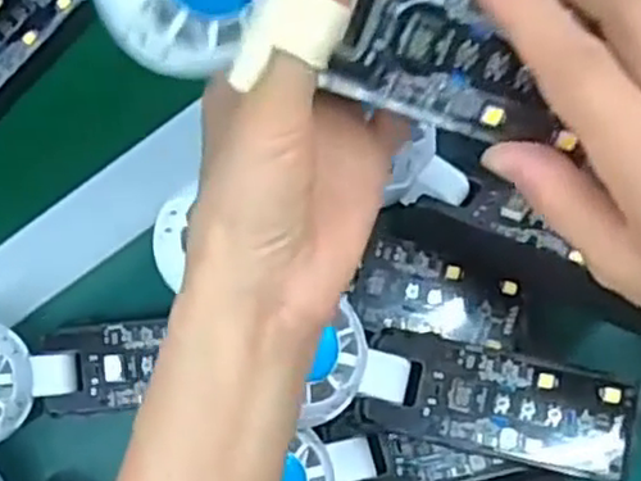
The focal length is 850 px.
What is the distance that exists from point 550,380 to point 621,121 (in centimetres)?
14.4

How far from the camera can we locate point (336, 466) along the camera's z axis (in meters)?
0.385

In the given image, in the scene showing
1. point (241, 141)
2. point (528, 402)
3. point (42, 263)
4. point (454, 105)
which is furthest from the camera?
point (42, 263)

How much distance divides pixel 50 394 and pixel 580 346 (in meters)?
0.247

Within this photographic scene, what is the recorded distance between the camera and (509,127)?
29.4 cm

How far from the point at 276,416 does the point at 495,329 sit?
15.4cm

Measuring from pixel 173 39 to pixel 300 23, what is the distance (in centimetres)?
3.9

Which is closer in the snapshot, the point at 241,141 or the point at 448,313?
the point at 241,141

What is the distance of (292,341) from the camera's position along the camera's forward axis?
26.9 centimetres

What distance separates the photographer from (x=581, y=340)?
40.6 cm

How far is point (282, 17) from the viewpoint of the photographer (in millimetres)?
240

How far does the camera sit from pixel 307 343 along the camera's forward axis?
0.893 feet

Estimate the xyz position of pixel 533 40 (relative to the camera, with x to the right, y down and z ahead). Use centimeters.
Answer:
(5.9, -5.5, 26.4)

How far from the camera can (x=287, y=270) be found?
0.263 meters

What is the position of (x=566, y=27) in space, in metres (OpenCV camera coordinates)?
(0.067, -0.058, 0.262)

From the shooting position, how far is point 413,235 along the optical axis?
1.325ft

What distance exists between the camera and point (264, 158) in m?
0.253

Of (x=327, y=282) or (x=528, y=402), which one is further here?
(x=528, y=402)

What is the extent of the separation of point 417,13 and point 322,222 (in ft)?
0.226

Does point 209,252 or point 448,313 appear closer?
point 209,252

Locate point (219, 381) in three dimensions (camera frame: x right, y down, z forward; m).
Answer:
(-0.031, 0.044, 0.257)

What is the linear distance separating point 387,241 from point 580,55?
6.16 inches

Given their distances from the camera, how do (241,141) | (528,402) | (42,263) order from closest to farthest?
(241,141) < (528,402) < (42,263)
